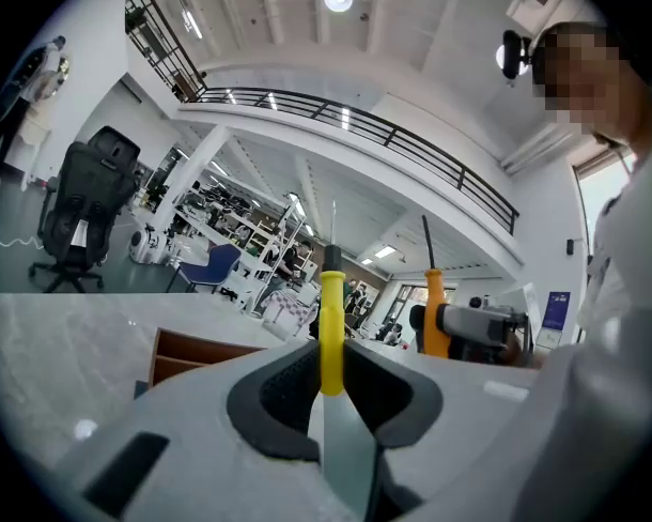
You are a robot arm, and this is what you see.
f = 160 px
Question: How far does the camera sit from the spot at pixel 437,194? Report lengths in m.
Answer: 1.72

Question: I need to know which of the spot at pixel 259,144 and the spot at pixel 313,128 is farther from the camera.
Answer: spot at pixel 259,144

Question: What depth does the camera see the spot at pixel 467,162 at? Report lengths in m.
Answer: 2.14

